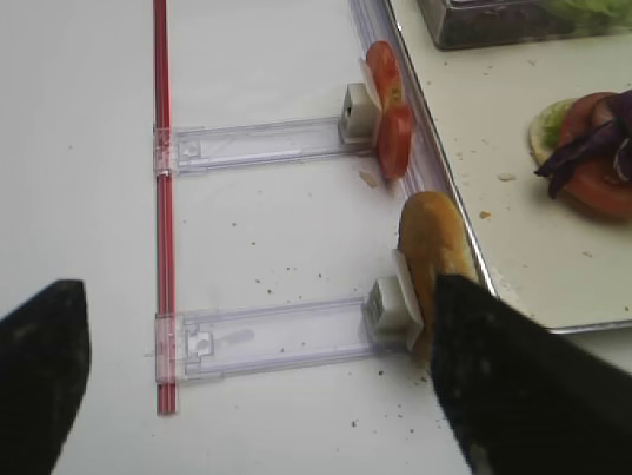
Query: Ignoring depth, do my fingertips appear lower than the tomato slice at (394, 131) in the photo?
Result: yes
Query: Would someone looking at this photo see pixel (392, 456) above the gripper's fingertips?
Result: no
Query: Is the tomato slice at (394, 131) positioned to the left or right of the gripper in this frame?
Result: right
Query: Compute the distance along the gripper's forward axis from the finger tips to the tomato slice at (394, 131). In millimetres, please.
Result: about 234 millimetres
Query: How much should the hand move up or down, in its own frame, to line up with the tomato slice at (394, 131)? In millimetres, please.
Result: down 28 millimetres
